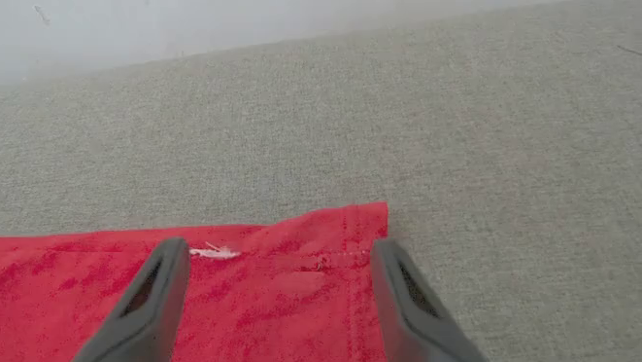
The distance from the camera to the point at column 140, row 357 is 7.8 centimeters.
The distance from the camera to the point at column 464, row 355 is 8.1 centimeters.
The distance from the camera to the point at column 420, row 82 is 29.8 centimeters.
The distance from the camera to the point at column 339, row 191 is 23.2 centimeters.
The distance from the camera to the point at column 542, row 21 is 34.7 centimeters.
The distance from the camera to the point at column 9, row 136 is 29.5 centimeters.
